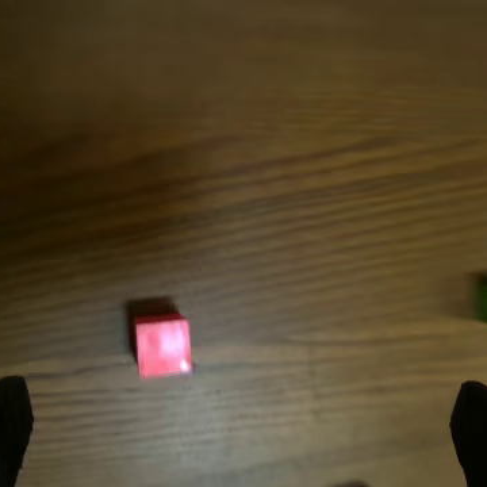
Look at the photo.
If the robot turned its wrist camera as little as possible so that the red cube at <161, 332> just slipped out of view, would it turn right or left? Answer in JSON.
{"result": "right"}
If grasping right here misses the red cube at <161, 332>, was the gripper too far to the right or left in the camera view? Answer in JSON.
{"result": "right"}
